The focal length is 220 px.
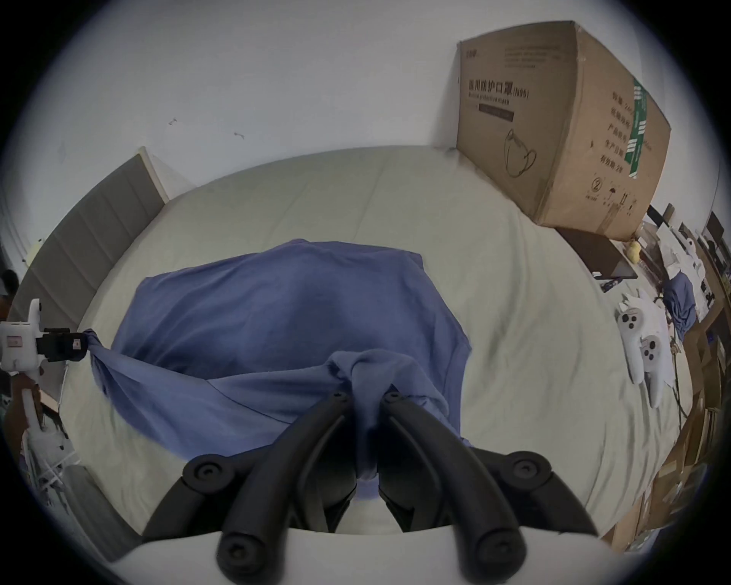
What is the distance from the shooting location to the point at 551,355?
198mm

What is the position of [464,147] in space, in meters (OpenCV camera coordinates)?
(0.393, -0.574, 0.676)

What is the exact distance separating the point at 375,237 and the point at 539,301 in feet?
0.91

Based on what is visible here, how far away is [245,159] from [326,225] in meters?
0.77

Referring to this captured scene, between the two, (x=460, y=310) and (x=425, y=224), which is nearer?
(x=460, y=310)

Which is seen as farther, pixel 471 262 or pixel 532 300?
pixel 471 262

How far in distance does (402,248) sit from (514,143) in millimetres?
452

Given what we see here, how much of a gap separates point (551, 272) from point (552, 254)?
6.2 cm

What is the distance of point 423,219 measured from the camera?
379mm

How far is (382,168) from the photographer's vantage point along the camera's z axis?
22.10 inches

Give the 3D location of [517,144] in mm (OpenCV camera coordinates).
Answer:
(382, -372, 366)

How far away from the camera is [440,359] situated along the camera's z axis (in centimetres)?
21.1

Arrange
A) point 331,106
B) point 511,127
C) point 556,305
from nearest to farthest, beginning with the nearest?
point 556,305
point 511,127
point 331,106

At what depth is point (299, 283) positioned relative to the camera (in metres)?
0.27

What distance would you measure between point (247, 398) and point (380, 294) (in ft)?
0.60

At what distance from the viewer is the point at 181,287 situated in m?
0.28

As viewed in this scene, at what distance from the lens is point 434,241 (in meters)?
0.34

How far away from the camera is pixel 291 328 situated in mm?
233

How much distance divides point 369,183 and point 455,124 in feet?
1.96

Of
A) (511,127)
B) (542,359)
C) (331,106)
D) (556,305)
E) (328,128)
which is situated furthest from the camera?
(328,128)

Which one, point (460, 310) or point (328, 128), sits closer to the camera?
point (460, 310)

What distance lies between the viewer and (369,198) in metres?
0.44

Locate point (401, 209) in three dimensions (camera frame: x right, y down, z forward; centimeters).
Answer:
(7.1, -16.5, 40.4)
